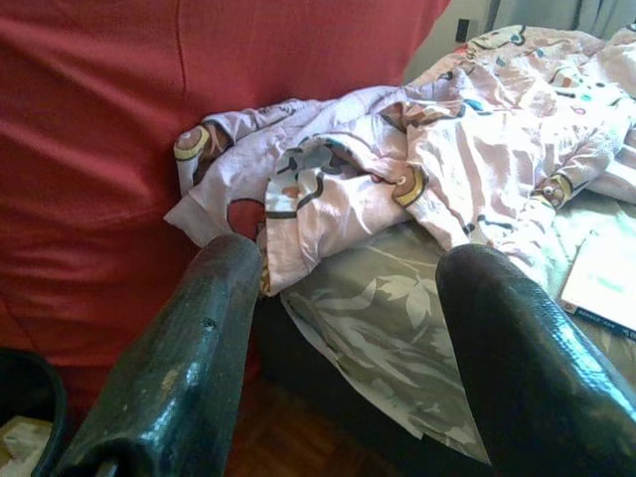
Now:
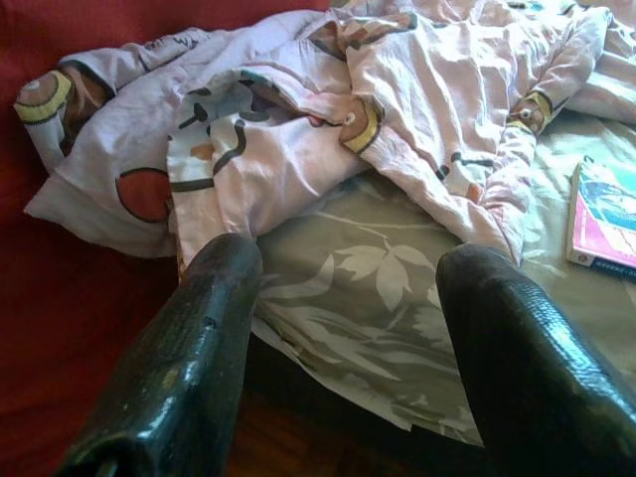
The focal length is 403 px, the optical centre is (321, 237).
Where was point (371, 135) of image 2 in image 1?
[416, 194]
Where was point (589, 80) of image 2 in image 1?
[608, 169]
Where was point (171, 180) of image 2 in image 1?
[266, 209]
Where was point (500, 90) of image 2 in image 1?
[527, 170]
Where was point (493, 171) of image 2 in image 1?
[510, 232]
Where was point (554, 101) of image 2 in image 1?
[574, 183]
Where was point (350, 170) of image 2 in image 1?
[397, 218]
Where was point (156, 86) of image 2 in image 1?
[263, 141]
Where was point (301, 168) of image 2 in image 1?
[361, 212]
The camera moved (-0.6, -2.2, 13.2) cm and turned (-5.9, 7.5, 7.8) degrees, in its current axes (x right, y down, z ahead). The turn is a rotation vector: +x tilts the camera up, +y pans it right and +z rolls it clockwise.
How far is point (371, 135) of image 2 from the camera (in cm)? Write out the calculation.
Match in image 1: (416, 194)
Lens distortion: small
Corrected for the turn = (416, 194) rotated by (5.9, -7.5, -7.8) degrees = (354, 144)
Shift in x = 354 - 371 = -17 px
Pixels from centre = 354 - 321 = 33 px
Depth = (focal length * move right - pixels from centre * move ahead) / shift = (403 * (-0.6) - 33 * 13.2) / (-17) = (-241.8 - 435.6) / (-17) = -677.4 / (-17) = 39.8 cm
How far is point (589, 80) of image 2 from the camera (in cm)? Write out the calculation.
Match in image 1: (608, 169)
Lens distortion: small
Corrected for the turn = (608, 169) rotated by (5.9, -7.5, -7.8) degrees = (528, 99)
Shift in x = 528 - 589 = -61 px
Pixels from centre = 528 - 321 = 207 px
Depth = (focal length * move right - pixels from centre * move ahead) / shift = (403 * (-0.6) - 207 * 13.2) / (-61) = (-241.8 - 2732.4) / (-61) = -2974.2 / (-61) = 48.8 cm
